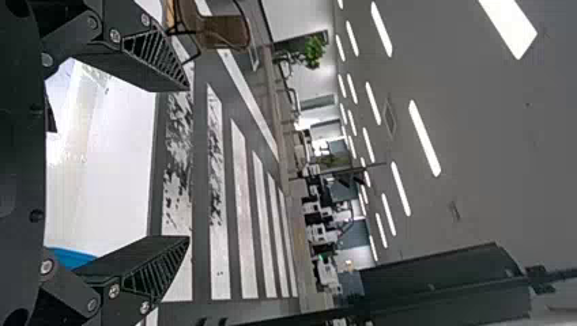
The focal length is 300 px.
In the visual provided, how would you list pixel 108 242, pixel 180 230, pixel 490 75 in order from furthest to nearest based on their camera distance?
pixel 490 75 → pixel 180 230 → pixel 108 242

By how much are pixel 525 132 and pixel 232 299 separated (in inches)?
115.09

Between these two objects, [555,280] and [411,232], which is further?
[411,232]

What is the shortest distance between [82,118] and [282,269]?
16.621 ft

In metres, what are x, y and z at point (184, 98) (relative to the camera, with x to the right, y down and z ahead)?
(-0.982, -0.572, 2.663)

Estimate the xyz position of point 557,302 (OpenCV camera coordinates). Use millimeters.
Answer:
(2157, 1152, 2404)

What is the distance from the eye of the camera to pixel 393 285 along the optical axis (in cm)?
141.5

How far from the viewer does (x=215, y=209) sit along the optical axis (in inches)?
111.55

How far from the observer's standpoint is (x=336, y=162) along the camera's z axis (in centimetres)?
987.9

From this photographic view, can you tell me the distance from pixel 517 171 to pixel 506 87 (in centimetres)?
74.2

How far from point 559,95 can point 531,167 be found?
668 mm

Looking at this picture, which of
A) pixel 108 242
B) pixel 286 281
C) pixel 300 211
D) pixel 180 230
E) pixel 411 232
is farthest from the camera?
pixel 300 211

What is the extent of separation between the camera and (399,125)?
5910mm

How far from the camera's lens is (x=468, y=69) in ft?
9.930

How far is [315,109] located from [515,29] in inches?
290.21

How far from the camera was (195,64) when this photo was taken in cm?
311.6

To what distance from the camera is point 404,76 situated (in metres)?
5.031

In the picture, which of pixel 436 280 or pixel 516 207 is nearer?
pixel 436 280

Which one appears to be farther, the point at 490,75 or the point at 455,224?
the point at 455,224

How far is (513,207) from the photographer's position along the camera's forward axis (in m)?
2.722

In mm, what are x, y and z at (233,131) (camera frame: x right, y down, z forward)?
(-800, -410, 3963)

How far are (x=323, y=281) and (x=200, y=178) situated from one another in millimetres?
7342

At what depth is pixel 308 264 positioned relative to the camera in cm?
737.0
